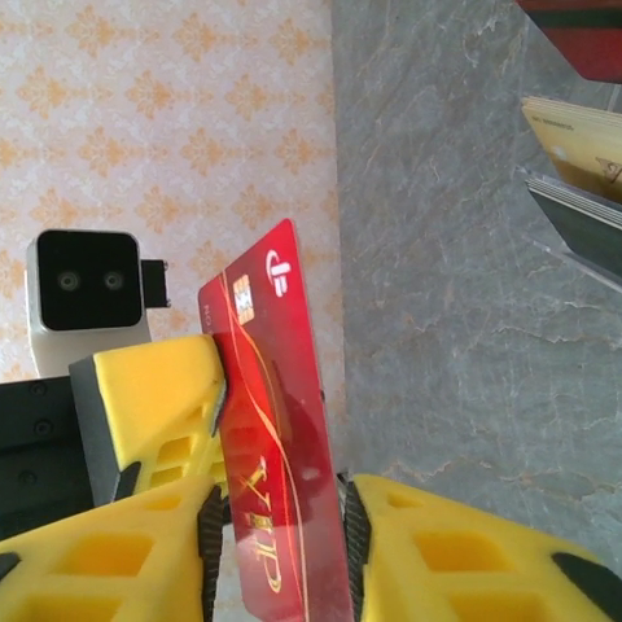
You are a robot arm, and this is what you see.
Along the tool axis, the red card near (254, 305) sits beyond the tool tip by 3.8 cm.
